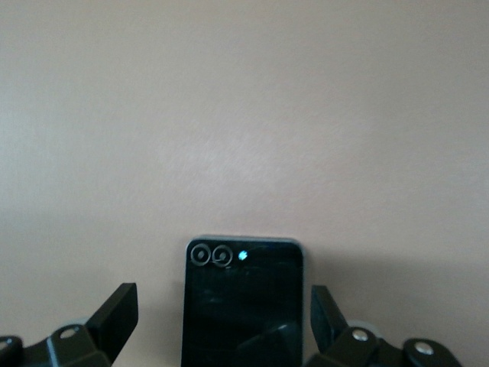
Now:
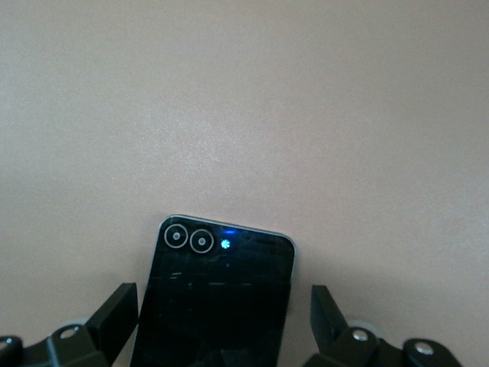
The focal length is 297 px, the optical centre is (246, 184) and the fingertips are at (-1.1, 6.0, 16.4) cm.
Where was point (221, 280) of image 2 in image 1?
[243, 286]
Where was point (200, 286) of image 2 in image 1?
[228, 293]
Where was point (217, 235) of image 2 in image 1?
[234, 249]
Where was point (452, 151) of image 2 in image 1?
[440, 139]
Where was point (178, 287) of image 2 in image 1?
[210, 297]
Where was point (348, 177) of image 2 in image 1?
[343, 178]
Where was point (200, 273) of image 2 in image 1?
[225, 282]
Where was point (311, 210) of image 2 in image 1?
[315, 213]
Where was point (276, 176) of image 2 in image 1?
[279, 188]
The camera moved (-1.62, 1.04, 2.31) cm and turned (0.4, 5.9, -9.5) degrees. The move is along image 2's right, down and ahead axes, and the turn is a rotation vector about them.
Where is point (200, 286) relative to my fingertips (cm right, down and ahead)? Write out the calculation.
Same point in image 1: (228, 293)
Lens distortion: small
With the camera's turn undone = (228, 293) rotated by (-0.4, -5.9, 9.5) degrees = (179, 290)
Shift in x = 179 - 200 = -21 px
Pixels from centre = 179 - 246 = -67 px
Depth = (focal length · move right - pixels from centre · move ahead) / shift = (297 · (-1.62) - (-67) · 2.31) / (-21) = (-481.14 - (-154.77)) / (-21) = -326.37 / (-21) = 15.5 cm
Right of the camera = (x - centre x) · depth / focal length = (200 - 246) · 15.5 / 297 = -2.4 cm
Down from the camera = (y - centre y) · depth / focal length = (286 - 184) · 15.5 / 297 = 5.3 cm
Offset = (right, down, depth) - fingertips = (-2.4, 5.3, 15.5) - (-1.1, 6.0, 16.4) = (-1.3, -0.7, -0.9) cm
Between the fingers? yes
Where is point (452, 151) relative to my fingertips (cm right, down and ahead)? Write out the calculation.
Same point in image 1: (440, 139)
Lens distortion: small
With the camera's turn undone = (440, 139) rotated by (-0.4, -5.9, 9.5) degrees = (403, 172)
Shift in x = 403 - 452 = -49 px
Pixels from centre = 403 - 246 = 157 px
Depth = (focal length · move right - pixels from centre · move ahead) / shift = (297 · (-1.62) - 157 · 2.31) / (-49) = (-481.14 - 362.67) / (-49) = -843.81 / (-49) = 17.2 cm
Right of the camera ≈ 12.1 cm
Down from the camera ≈ -1.9 cm
Offset = (right, down, depth) - fingertips = (12.1, -1.9, 17.2) - (-1.1, 6.0, 16.4) = (13.2, -7.9, 0.8) cm
Between the fingers? no
